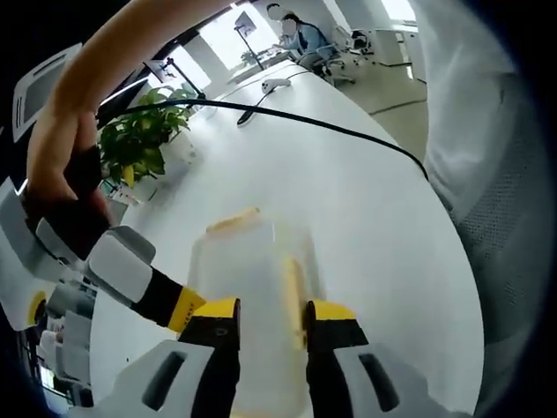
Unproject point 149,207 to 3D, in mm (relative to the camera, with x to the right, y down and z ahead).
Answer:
(-484, -9, 580)

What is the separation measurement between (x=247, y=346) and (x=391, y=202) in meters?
0.23

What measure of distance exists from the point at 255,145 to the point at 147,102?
38.5 cm

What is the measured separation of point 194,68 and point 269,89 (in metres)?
3.87

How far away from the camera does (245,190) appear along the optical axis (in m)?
0.33

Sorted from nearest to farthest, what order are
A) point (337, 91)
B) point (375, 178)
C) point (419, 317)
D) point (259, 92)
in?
point (419, 317) → point (375, 178) → point (337, 91) → point (259, 92)

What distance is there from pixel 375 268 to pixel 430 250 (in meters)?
0.06

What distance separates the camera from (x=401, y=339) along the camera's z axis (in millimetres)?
106

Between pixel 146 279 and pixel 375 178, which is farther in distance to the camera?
pixel 375 178

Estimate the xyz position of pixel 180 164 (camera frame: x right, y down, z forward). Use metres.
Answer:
(-0.307, -0.142, 0.516)

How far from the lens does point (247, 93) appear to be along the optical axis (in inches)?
35.28

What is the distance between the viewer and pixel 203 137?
0.73 meters

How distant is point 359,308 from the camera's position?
0.14 meters

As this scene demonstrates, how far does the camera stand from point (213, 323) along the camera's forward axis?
0.225ft

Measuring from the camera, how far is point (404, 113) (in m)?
1.28

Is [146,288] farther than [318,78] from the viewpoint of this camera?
No

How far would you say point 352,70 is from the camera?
7.772ft
